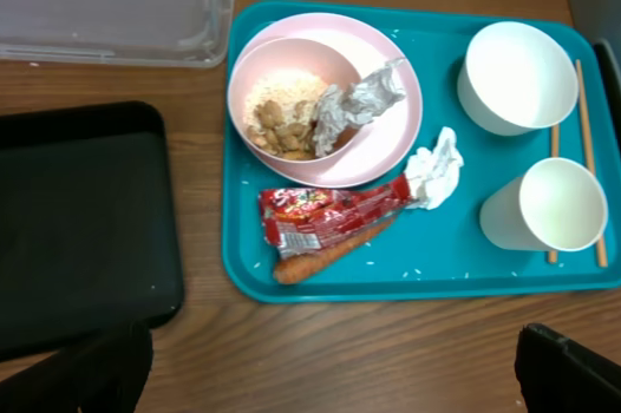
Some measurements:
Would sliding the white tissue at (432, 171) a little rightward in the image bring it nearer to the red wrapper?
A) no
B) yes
A
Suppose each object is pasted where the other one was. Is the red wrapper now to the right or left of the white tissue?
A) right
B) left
A
